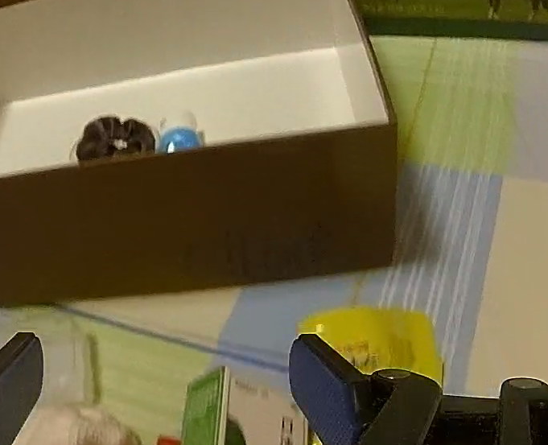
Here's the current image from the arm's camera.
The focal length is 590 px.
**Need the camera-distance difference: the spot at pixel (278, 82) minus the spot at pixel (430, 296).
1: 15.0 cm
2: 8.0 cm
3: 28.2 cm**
1

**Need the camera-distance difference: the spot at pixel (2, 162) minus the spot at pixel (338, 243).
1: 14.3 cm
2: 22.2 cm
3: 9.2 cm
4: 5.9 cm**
1

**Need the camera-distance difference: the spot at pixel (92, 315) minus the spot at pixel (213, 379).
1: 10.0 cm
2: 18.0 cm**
1

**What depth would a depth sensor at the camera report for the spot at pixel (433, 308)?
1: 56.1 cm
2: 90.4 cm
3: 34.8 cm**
3

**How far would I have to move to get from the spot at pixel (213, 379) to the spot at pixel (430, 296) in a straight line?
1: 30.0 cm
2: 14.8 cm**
2

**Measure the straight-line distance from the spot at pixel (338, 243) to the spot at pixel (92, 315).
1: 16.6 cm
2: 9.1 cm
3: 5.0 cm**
1

